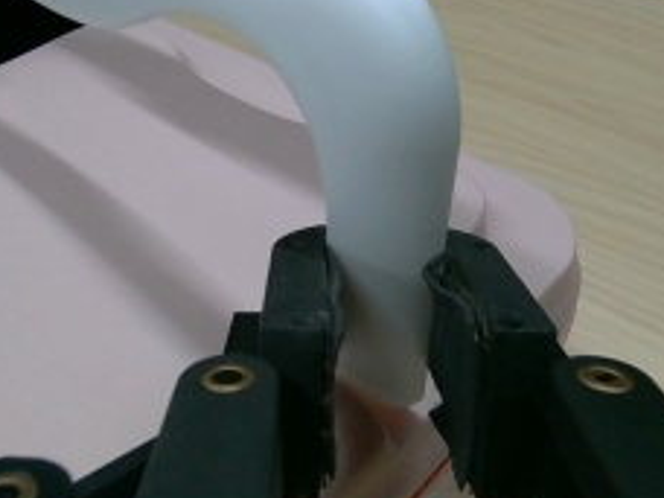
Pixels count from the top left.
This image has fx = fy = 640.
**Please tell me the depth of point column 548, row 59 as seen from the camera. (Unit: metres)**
0.447

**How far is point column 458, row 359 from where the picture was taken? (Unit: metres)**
0.083

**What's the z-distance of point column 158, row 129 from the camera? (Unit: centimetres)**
20.2

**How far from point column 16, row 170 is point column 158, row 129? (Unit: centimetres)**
4.4

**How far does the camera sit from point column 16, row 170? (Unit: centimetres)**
18.9

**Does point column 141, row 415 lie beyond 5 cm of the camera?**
yes

